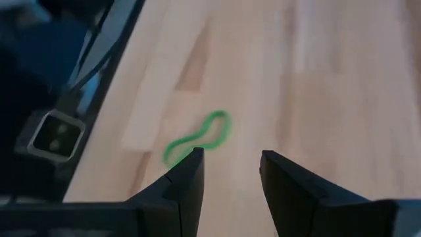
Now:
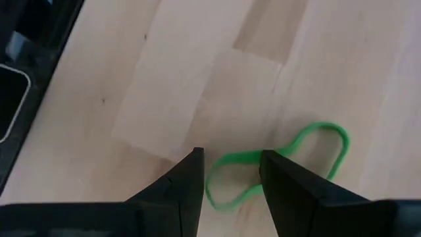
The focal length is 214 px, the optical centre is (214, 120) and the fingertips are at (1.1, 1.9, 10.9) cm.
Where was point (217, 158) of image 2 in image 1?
[169, 143]
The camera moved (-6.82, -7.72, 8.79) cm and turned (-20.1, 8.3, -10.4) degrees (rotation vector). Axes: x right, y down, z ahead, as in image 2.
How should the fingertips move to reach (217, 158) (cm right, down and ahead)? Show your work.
Match in image 1: (169, 143)
Lens distortion: small
With the camera's turn undone = (169, 143) rotated by (20.1, -8.3, 10.4) degrees = (137, 54)
Shift in y = 54 - 158 = -104 px
Pixels from centre = 54 - 120 = -66 px
Depth = (focal length · move down - pixels from centre · move ahead) / shift = (214 · (-7.72) - (-66) · 8.79) / (-104) = (-1652.08 - (-580.14)) / (-104) = -1071.94 / (-104) = 10.3 cm
Right of the camera = (x - centre x) · depth / focal length = (217 - 214) · 10.3 / 214 = 0.1 cm
Down from the camera = (y - centre y) · depth / focal length = (158 - 120) · 10.3 / 214 = 1.8 cm
From the fingertips = (right, down, depth) - fingertips = (0.1, 1.8, 10.3) - (1.1, 1.9, 10.9) = (-1.0, -0.1, -0.6) cm
Between the fingers? yes
